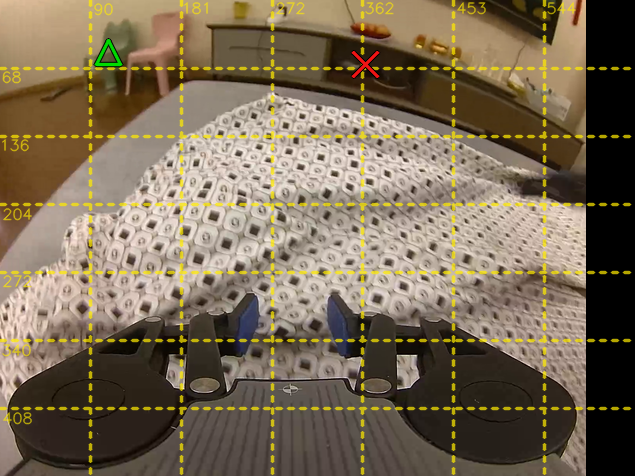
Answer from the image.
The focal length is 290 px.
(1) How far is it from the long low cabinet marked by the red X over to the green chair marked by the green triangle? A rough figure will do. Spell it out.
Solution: Five feet.
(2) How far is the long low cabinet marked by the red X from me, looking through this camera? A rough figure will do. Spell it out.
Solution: Four feet.
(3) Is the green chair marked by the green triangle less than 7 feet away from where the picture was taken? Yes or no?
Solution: Yes.
